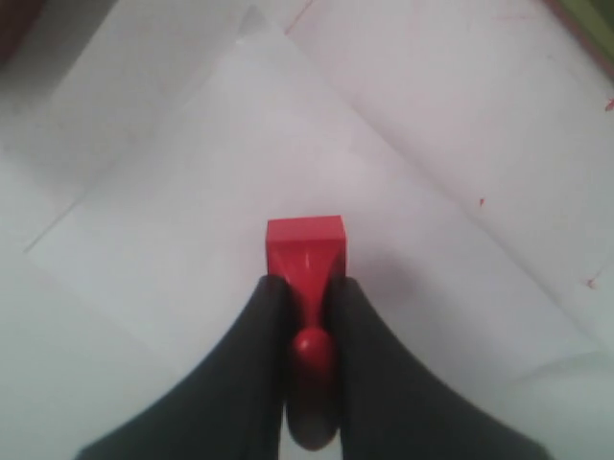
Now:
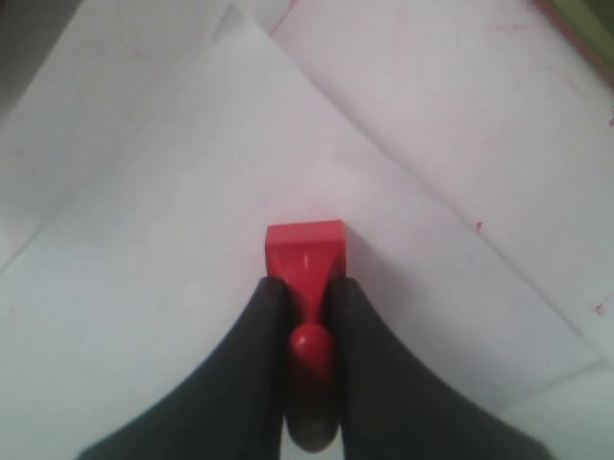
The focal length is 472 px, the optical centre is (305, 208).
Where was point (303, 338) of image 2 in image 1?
moved
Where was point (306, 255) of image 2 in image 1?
moved
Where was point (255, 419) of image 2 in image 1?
on the gripper
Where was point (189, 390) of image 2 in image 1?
on the gripper
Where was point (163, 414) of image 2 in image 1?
on the gripper
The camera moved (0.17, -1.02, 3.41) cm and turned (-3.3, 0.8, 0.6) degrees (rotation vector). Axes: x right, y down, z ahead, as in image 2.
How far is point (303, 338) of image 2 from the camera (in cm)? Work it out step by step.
Match in image 1: it moved, so can't triangulate
Depth ≈ 9.5 cm
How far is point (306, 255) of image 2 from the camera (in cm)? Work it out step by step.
Match in image 1: it moved, so can't triangulate
Depth ≈ 11.0 cm
